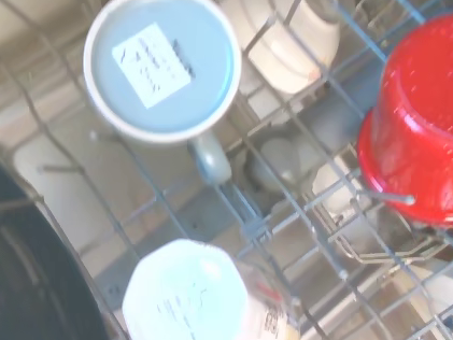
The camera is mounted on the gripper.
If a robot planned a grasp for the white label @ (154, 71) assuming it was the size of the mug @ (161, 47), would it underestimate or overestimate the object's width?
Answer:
Overestimate
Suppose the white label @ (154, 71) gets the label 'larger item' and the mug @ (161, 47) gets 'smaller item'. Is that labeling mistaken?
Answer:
Yes
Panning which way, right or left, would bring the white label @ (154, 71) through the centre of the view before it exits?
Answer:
Left
